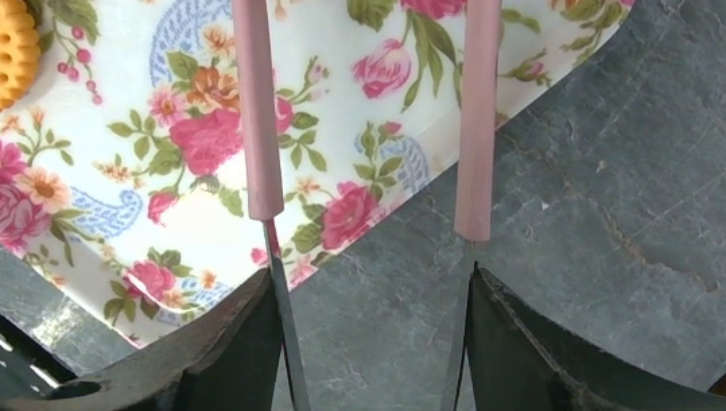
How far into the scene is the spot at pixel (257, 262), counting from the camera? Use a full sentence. In this image, the depth of the spot at pixel (257, 262) is roughly 218 millimeters.
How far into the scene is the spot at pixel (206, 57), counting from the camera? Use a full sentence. In this image, the depth of the spot at pixel (206, 57) is roughly 188 millimeters.
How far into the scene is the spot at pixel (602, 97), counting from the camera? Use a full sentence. In this image, the depth of the spot at pixel (602, 97) is roughly 198 millimeters.
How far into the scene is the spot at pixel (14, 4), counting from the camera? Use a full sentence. In this image, the depth of the spot at pixel (14, 4) is roughly 172 millimeters.
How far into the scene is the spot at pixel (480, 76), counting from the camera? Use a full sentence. In this image, the depth of the spot at pixel (480, 76) is roughly 127 millimeters.
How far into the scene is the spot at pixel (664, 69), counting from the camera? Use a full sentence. In this image, the depth of the spot at pixel (664, 69) is roughly 194 millimeters.
